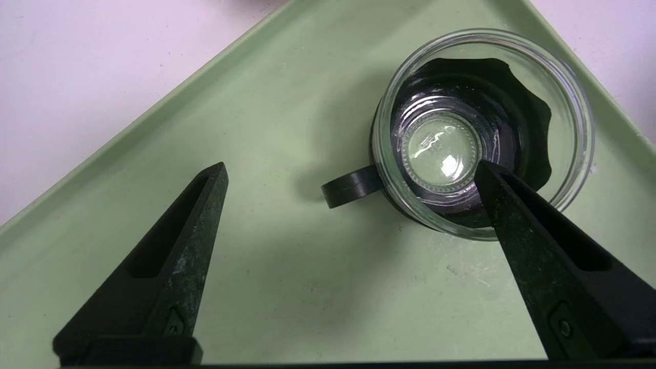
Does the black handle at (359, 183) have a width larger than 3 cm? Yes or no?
no

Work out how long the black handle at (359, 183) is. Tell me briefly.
A ruler laid along the black handle at (359, 183) would read about 2.4 cm.

